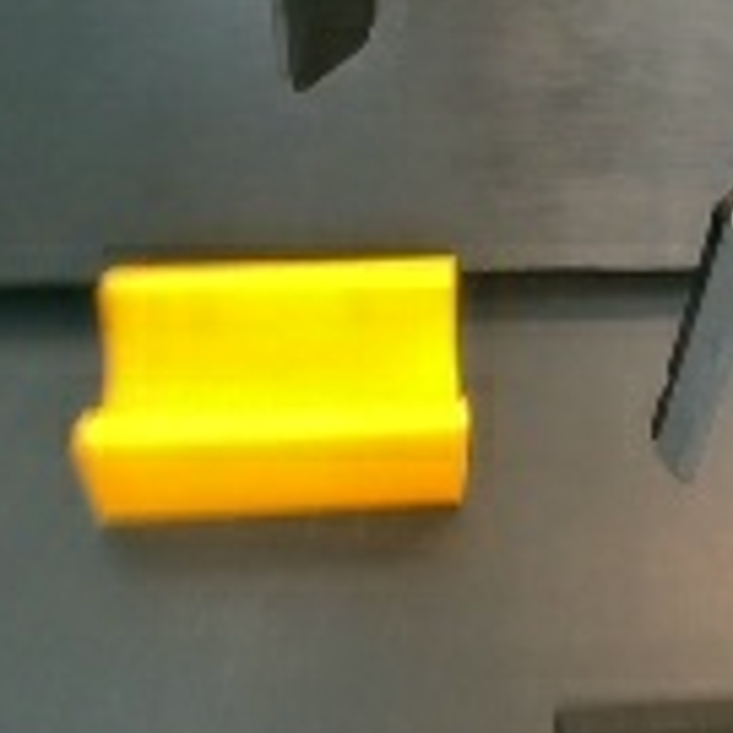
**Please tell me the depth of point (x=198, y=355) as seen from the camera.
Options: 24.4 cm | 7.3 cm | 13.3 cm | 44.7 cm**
24.4 cm

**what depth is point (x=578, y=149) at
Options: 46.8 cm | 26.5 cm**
26.5 cm

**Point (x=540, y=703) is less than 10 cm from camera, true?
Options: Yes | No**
No

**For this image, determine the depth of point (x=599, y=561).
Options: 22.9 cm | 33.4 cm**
22.9 cm

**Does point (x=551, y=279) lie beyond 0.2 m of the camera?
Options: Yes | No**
Yes

